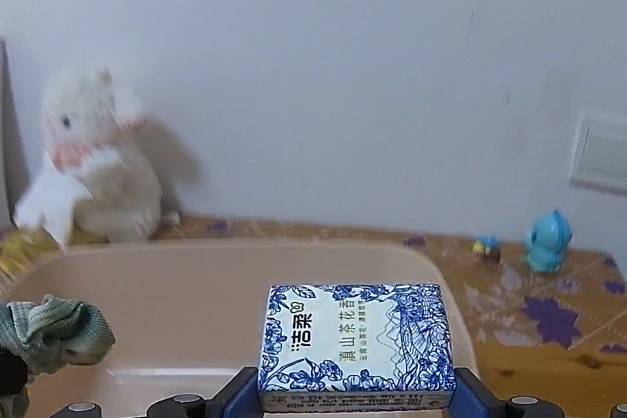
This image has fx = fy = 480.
If the blue figurine located at 546,244 and the blue-and-white tissue pack located at 356,341 are sorted by x with reverse=False, which ends up last, the blue-and-white tissue pack located at 356,341 or the blue figurine located at 546,244?
A. the blue figurine B. the blue-and-white tissue pack
-> A.
To move the blue-and-white tissue pack located at 356,341 onto the spot of the scrunchie located at 38,334 by the shortest path, which way does it go in the image, right or left?
A. right B. left
-> B.
If the two objects were actually the same size, which would look smaller in the image, the blue figurine located at 546,244 or the scrunchie located at 38,334?
A. the blue figurine B. the scrunchie
-> A.
Which side of the blue figurine located at 546,244, left or right in the image, would need padding to protect it from a sideways knock against the scrunchie located at 38,334?
A. right B. left
-> B.
Sorting by position in the frame with the lowest in the image listed first, which of the blue figurine located at 546,244 or the blue-and-white tissue pack located at 356,341 comes first?
A. the blue figurine B. the blue-and-white tissue pack
-> B.
